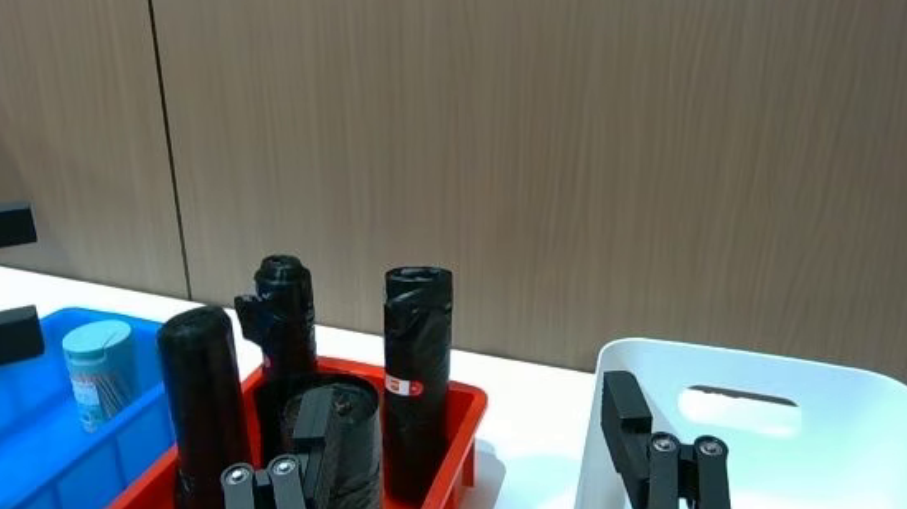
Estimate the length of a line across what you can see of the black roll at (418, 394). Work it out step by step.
Real size ~ 16.5 cm
Opposite edges: (418, 267), (418, 503)
Size in pixels = 503 - 267 = 236 px
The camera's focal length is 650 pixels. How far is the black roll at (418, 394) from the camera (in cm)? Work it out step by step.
Distance = focal length * real size / size in pixels = 650 * 16.5 / 236 = 45.4 cm
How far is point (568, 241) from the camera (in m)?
0.588
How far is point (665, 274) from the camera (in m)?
0.569
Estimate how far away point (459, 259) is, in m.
0.628
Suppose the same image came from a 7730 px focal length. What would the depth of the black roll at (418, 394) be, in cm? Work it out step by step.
Distance = focal length * real size / size in pixels = 7730 * 16.5 / 236 = 540.4 cm
